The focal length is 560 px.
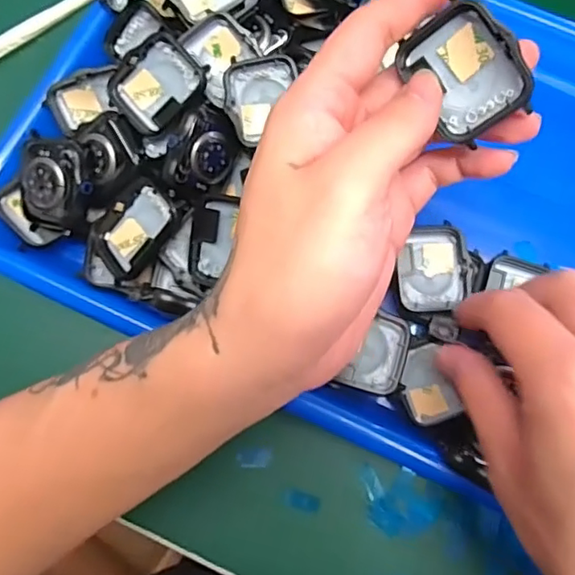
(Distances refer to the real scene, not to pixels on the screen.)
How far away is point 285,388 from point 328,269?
0.179ft

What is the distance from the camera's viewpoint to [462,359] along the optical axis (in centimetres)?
23.7

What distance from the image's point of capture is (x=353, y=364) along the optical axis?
0.892ft

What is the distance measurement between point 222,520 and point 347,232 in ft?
0.585

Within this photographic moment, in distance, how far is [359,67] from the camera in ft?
0.607

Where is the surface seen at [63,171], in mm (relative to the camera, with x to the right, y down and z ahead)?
(-105, -56, 270)

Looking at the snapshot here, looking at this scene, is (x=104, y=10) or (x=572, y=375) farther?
(x=104, y=10)

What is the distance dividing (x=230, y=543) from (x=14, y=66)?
288mm

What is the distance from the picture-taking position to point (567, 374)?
0.577 feet

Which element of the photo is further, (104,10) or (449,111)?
(104,10)

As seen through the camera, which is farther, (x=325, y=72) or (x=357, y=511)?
(x=357, y=511)

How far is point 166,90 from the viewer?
0.273 m

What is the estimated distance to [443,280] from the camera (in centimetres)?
28.3

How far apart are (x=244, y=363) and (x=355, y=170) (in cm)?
6.9

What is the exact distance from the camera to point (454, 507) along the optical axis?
283 millimetres

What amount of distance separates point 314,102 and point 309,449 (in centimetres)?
17.5

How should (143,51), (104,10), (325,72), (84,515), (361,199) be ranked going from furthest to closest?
1. (104,10)
2. (143,51)
3. (84,515)
4. (325,72)
5. (361,199)

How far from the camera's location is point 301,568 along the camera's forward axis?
281 mm

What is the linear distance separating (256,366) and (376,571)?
15.1 cm

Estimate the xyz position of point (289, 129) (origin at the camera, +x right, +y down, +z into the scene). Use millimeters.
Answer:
(1, -51, 177)

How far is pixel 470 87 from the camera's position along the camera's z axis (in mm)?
194

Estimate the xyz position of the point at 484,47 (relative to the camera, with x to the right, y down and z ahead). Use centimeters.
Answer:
(7.1, -8.6, 18.8)

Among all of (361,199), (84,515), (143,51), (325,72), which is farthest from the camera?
(143,51)
